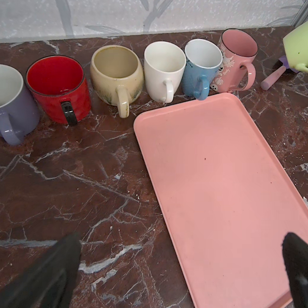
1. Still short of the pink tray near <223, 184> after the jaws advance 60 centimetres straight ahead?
no
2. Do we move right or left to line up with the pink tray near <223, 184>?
right
